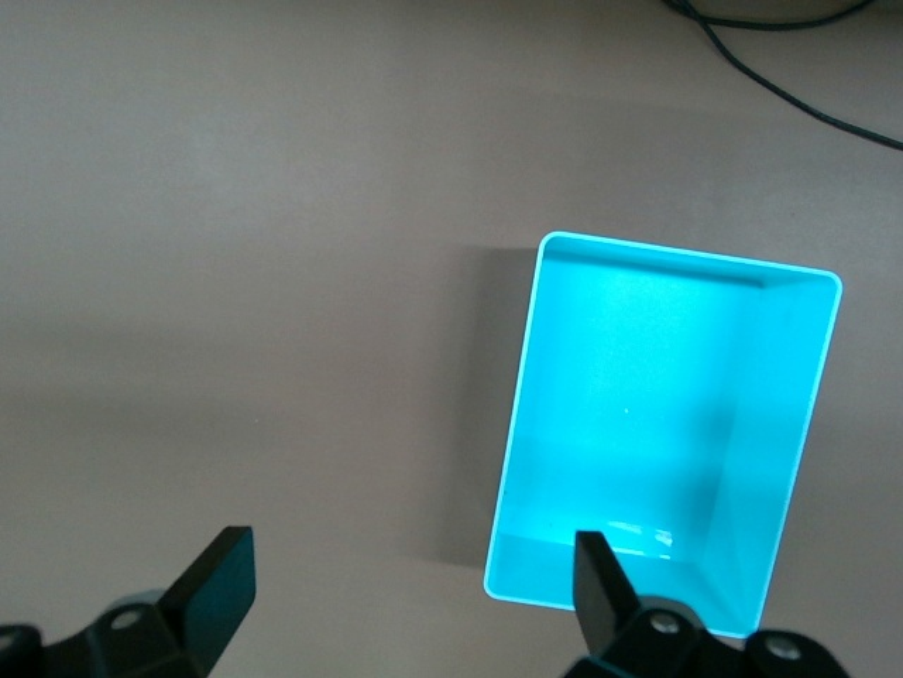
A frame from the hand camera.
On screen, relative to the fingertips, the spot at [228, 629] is lower.
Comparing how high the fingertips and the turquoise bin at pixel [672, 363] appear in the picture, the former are lower.
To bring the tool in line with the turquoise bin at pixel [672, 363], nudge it right.
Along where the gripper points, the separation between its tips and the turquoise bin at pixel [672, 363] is 36.2 centimeters.
